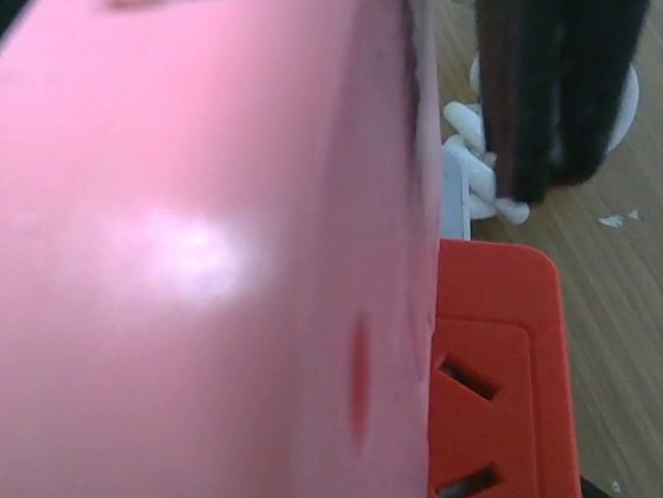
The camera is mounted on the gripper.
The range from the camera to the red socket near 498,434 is 3.0 in.
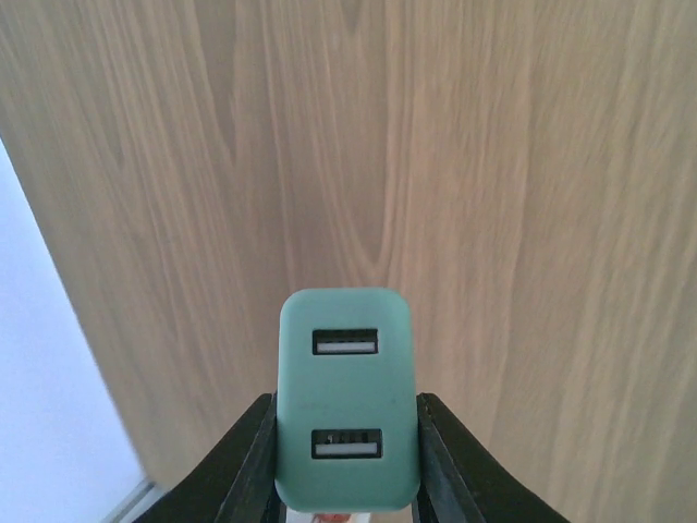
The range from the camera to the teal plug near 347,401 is 3.3 in.
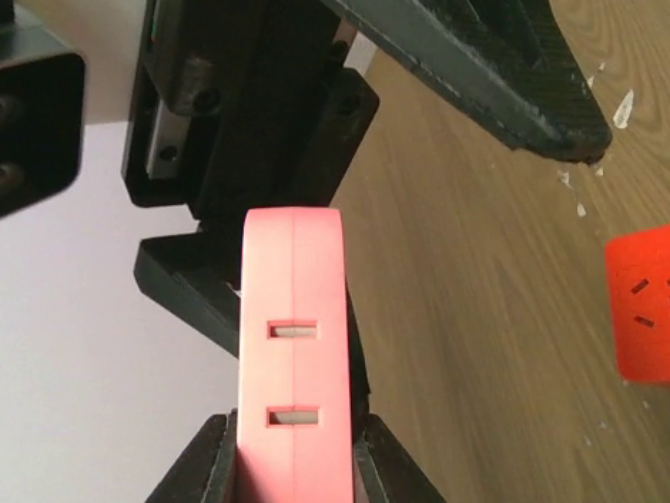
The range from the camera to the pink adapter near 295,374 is 3.2 in.
